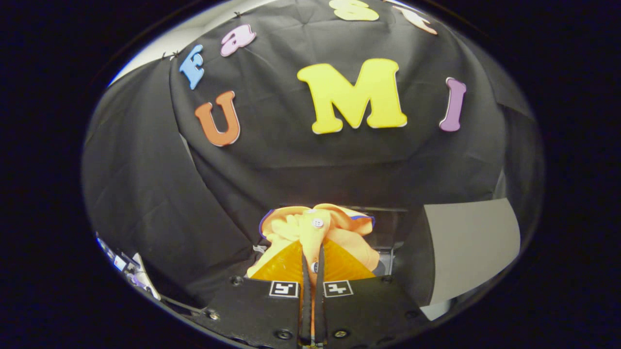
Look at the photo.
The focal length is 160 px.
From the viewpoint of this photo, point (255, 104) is 579 mm away.
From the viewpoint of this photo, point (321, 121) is 567 mm away.
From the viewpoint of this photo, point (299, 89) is 505 mm away.
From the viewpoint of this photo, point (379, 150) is 601 mm away.
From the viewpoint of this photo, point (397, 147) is 573 mm away.
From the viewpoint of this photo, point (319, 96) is 503 mm away.
